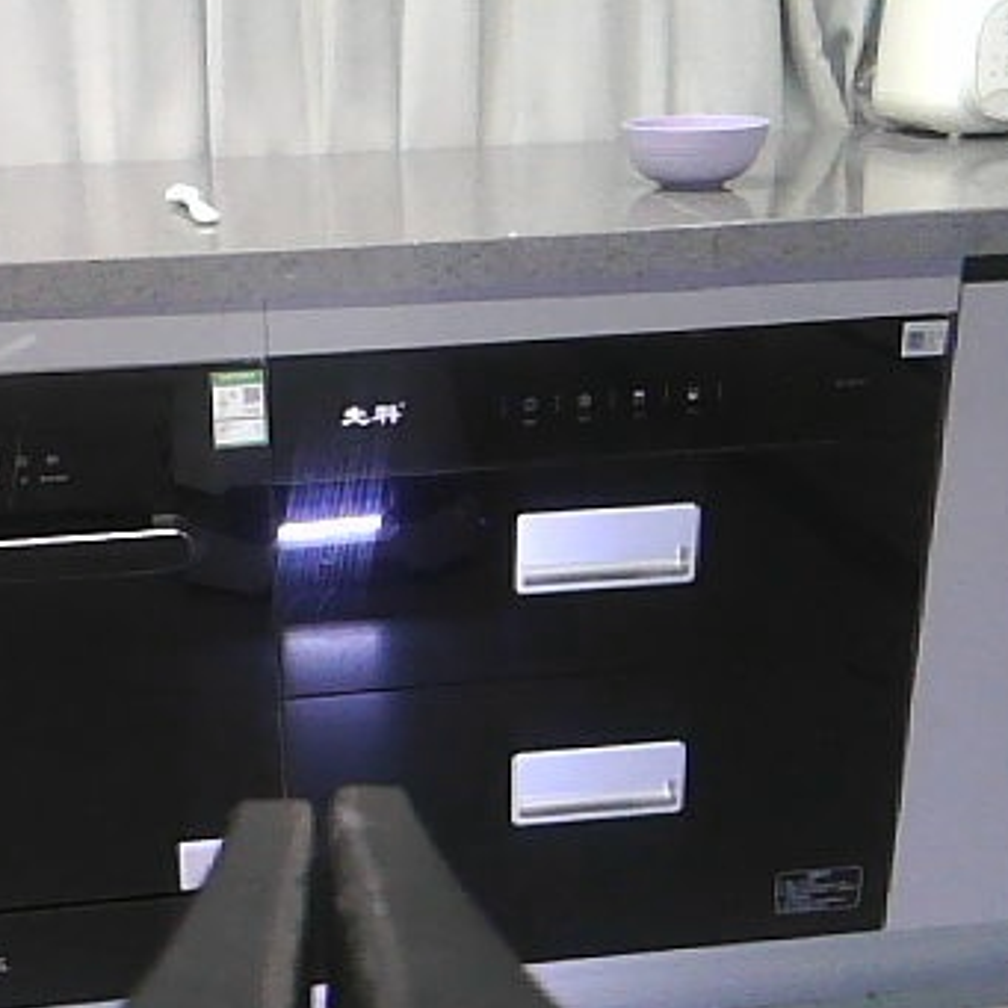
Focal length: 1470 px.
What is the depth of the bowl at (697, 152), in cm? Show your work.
Actual span ≈ 11.4 cm
Opposite edges: (628, 152), (758, 152)
Apparent span = 758 − 628 = 130 px
Depth = focal length × actual span / apparent span = 1470 × 11.4 / 130 = 128.9 cm
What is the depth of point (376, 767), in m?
1.350
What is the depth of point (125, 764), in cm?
131.4
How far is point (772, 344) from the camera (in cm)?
124.2
